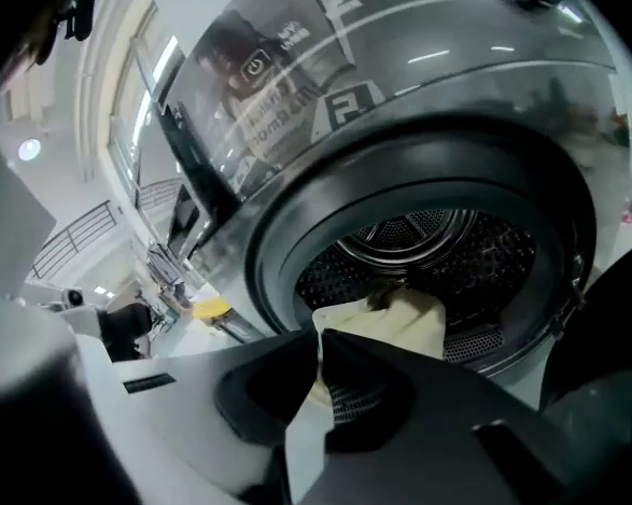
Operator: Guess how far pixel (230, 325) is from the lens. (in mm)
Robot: approx. 608 mm
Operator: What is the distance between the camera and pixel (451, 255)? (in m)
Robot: approx. 0.50 m
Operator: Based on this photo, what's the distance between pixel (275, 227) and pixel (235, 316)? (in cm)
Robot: approx. 54 cm
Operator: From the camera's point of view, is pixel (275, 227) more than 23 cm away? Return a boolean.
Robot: false
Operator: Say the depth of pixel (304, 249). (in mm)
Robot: approx. 144 mm
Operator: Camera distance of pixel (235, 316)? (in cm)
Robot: approx. 54 cm
